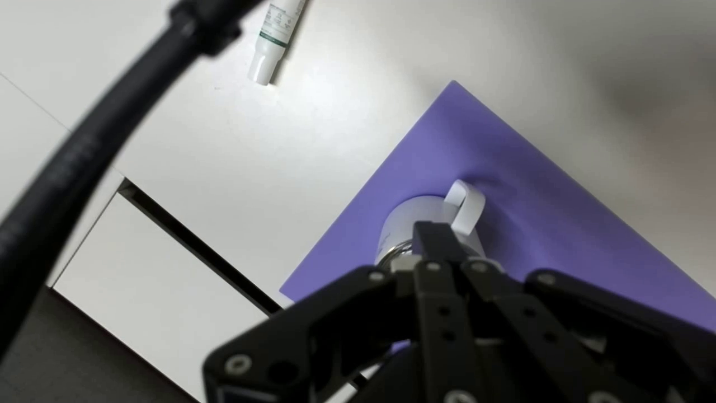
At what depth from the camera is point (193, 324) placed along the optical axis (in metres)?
0.45

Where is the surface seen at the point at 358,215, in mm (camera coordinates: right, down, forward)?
(-2, 11, 377)

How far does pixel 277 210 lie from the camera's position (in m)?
0.39

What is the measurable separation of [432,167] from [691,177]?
0.20m

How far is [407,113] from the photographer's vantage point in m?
0.34

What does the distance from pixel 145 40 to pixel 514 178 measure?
1.103 feet

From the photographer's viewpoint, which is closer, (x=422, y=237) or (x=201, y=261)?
(x=422, y=237)

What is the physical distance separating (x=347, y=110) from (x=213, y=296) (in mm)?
243

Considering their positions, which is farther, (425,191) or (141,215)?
(141,215)

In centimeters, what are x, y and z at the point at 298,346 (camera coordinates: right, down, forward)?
(-1.4, 3.2, 9.2)

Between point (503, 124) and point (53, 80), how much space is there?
402 millimetres

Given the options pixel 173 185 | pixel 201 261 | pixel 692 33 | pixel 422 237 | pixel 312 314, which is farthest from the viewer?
pixel 201 261

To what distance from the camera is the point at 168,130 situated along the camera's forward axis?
0.38 m

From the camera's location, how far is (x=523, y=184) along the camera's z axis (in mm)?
346

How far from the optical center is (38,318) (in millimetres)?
445

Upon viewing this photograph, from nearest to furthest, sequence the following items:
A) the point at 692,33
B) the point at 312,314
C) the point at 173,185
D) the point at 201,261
the point at 312,314
the point at 692,33
the point at 173,185
the point at 201,261

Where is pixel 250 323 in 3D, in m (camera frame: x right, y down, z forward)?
(-0.116, 0.128, 0.437)

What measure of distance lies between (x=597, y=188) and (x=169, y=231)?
40.0 centimetres

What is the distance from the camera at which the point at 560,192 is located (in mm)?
344

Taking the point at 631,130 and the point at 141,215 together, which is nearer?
the point at 631,130

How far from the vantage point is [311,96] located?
0.35m

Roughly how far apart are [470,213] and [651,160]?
6.69 inches

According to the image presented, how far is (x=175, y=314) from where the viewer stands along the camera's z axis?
0.45 metres
